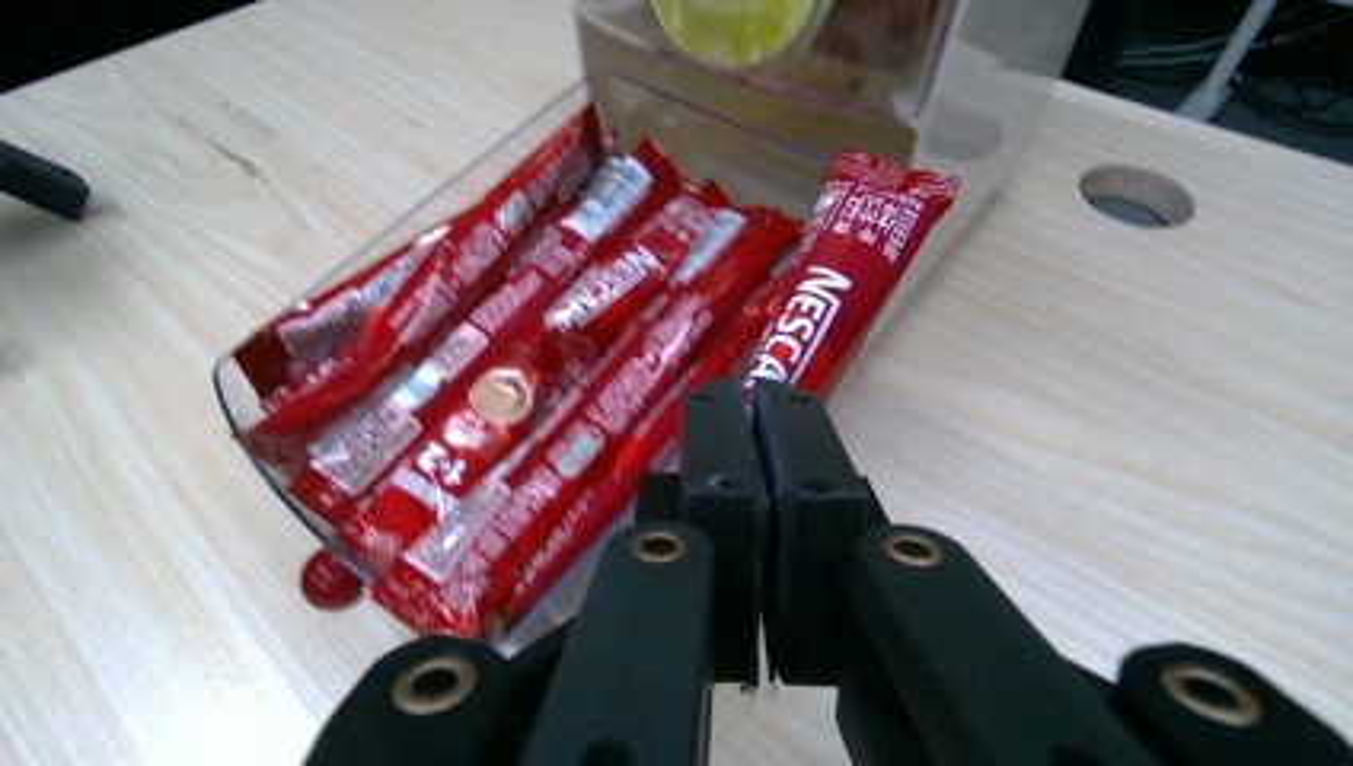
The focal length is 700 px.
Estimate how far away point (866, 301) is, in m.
0.132
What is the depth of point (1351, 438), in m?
0.234
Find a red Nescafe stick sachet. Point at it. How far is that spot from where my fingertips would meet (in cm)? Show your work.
Where the fingertips would meet: at (730, 423), depth ≈ 11.2 cm
Red Nescafe stick sachet: at (464, 269), depth ≈ 20.0 cm
Forward = object depth - fingertip depth = 20.0 - 11.2 = 8.8 cm
Right of the fingertips ≈ -7.0 cm
Down from the fingertips ≈ -3.9 cm
Total distance = √(forward² + right² + down²) = √(8.8² + (-7.0)² + (-3.9)²) = 11.9 cm
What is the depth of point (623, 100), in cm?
24.3
